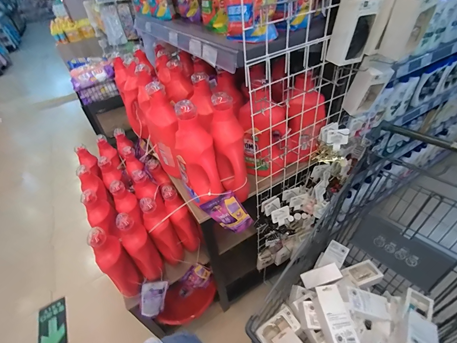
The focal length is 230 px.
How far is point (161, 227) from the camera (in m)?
0.84
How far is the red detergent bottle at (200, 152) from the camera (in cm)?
61.3
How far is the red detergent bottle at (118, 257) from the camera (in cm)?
80.0
